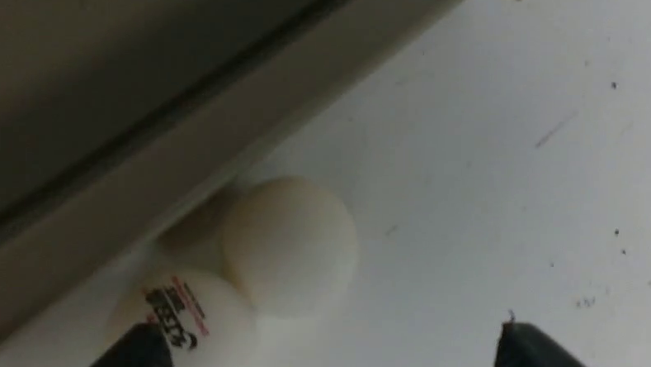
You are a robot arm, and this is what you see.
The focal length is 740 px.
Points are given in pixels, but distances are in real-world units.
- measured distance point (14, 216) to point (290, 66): 123mm
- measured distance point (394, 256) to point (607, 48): 129mm
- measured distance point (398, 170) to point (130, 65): 102mm
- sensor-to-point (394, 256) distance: 244mm
